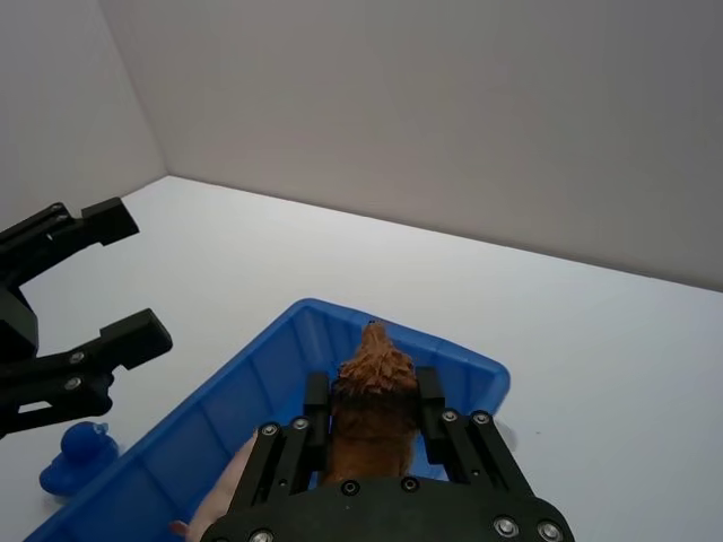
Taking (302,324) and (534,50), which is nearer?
(302,324)

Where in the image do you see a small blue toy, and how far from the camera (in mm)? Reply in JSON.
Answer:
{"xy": [79, 457], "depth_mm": 321}

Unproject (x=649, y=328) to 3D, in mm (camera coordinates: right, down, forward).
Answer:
(247, 48, 376)

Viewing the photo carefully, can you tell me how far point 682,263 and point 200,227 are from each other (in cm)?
59.2

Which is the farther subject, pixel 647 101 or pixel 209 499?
pixel 647 101

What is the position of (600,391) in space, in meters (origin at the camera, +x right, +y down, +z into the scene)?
(0.183, 0.091, 0.336)

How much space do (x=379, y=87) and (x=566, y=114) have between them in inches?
8.00

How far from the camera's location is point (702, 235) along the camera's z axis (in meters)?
0.387

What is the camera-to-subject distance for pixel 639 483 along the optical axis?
0.913 ft

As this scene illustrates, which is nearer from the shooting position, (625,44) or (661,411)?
(661,411)

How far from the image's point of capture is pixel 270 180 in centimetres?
69.7

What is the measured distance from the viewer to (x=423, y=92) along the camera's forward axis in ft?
1.549

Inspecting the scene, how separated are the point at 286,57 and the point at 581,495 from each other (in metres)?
0.542

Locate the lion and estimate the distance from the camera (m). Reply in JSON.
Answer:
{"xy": [369, 401], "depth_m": 0.148}

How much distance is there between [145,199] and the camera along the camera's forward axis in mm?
777

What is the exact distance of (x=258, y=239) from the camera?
0.604 metres

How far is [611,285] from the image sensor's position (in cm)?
42.5

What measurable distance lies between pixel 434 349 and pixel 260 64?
46.7 centimetres

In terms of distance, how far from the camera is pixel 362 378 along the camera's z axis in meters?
0.150

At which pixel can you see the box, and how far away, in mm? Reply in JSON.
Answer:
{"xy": [216, 429], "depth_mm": 309}
